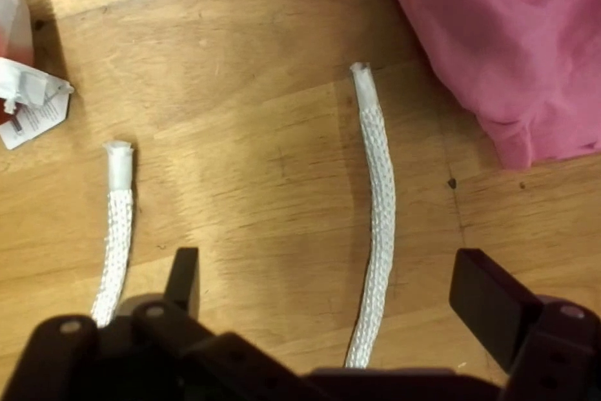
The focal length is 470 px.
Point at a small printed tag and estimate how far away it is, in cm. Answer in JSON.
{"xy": [33, 121], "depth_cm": 28.4}
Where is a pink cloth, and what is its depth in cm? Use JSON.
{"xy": [533, 29], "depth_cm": 24.0}
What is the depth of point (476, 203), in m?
0.292
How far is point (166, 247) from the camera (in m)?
0.300
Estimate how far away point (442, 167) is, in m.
0.288
